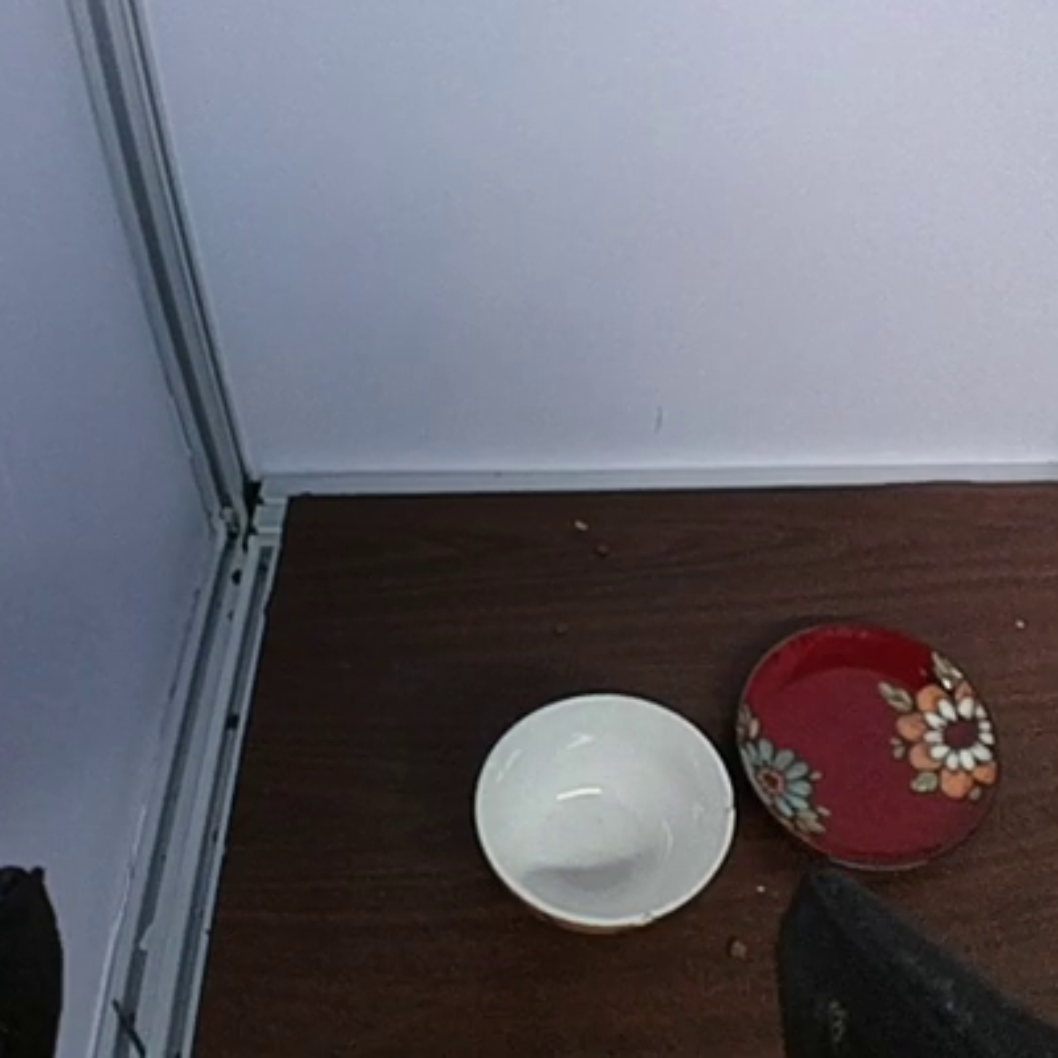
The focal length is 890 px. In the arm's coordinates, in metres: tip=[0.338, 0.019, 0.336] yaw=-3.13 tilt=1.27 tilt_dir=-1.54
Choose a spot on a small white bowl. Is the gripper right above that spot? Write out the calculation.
Small white bowl: pixel (602, 792)
Where the gripper would land: below the image
Offset right in the image ~ 0.072 m
Offset up in the image ~ 0.174 m
Image right, in the arm's axes = (cos(yaw), sin(yaw)) = (cos(-3.13), sin(-3.13)) = (-1.000, -0.012)
Image up, in the arm's axes = (-sin(yaw), cos(yaw)) = (0.012, -1.000)
Move = offset right * image right + offset up * image up = 0.072 * (-1.000, -0.012) + 0.174 * (0.012, -1.000) = (-0.070, -0.175) m
Target = tip + move = (0.338, 0.019) + (-0.070, -0.175) = (0.268, -0.156) m
Length of the move = sqrt((-0.070)**2 + (-0.175)**2) = 0.188 m
Lined up (within 0.02 m)? 0.188 >= 0.02, so no
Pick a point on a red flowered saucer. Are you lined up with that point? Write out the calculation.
Red flowered saucer: pixel (866, 732)
Where the gripper would land: below the image
Offset right in the image ~ 0.231 m
Offset up in the image ~ 0.203 m
Image right, in the arm's axes = (cos(yaw), sin(yaw)) = (cos(-3.13), sin(-3.13)) = (-1.000, -0.012)
Image up, in the arm's axes = (-sin(yaw), cos(yaw)) = (0.012, -1.000)
Move = offset right * image right + offset up * image up = 0.231 * (-1.000, -0.012) + 0.203 * (0.012, -1.000) = (-0.229, -0.206) m
Target = tip + move = (0.338, 0.019) + (-0.229, -0.206) = (0.109, -0.187) m
Length of the move = sqrt((-0.229)**2 + (-0.206)**2) = 0.308 m
Lined up (within 0.02 m)? 0.308 >= 0.02, so no
